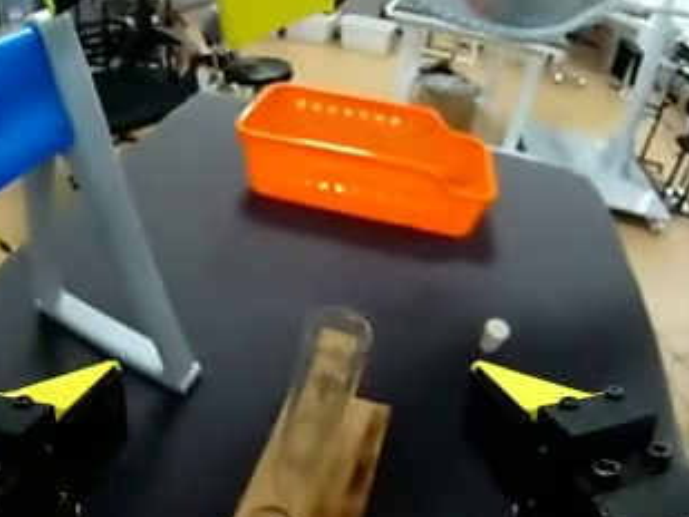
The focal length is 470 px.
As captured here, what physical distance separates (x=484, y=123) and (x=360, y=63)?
1132 millimetres

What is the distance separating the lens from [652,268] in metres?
1.819

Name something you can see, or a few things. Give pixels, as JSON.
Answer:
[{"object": "tube", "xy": [328, 388]}]

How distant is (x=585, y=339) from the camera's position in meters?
0.440

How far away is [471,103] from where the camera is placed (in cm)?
218.0

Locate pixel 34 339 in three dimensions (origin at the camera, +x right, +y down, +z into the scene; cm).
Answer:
(-26.3, 8.0, 34.3)

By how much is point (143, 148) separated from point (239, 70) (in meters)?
1.525

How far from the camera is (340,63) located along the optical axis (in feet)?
10.246

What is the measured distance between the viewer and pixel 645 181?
2.209 m

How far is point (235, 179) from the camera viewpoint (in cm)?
56.1

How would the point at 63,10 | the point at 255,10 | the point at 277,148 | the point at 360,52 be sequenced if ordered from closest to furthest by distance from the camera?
the point at 255,10, the point at 63,10, the point at 277,148, the point at 360,52

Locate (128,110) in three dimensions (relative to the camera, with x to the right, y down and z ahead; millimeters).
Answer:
(-669, -451, 1305)

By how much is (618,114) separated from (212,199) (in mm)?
3842

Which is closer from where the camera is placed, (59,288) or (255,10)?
(255,10)

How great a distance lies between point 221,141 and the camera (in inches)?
24.58

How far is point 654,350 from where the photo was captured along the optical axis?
436mm

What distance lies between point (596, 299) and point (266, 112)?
45.7cm

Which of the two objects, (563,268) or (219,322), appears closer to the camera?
(219,322)
